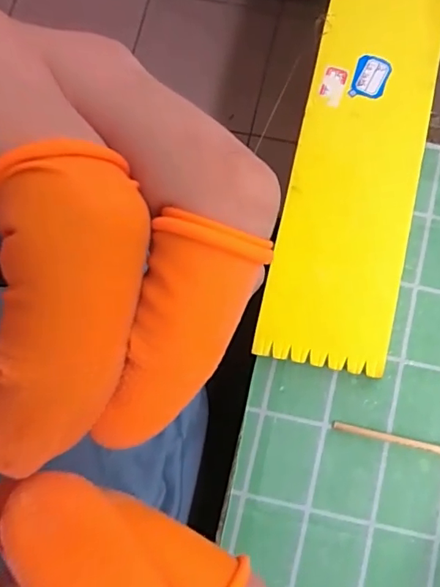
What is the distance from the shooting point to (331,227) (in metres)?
0.29

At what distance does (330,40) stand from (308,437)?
257 mm

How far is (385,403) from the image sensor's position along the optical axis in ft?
0.92

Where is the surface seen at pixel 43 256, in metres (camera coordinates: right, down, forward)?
(-0.024, -0.006, 0.081)

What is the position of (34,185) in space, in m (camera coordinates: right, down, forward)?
(-0.025, -0.016, 0.080)

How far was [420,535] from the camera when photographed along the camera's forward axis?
0.27m

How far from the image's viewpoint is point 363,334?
27.8cm

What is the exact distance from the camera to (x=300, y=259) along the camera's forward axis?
0.30m

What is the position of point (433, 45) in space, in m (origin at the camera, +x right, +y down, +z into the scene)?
(0.142, -0.164, 0.288)

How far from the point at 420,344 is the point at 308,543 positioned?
0.436ft

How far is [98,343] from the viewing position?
0.282ft

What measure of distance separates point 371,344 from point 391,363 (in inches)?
0.83

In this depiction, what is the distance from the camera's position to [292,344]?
0.29 m

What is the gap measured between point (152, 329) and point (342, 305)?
21.3 centimetres

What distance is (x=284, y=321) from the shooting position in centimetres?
29.4

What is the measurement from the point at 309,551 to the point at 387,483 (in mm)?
59

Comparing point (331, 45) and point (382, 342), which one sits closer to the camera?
point (382, 342)

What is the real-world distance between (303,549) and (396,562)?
5.4 centimetres

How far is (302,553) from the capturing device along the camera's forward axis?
283mm
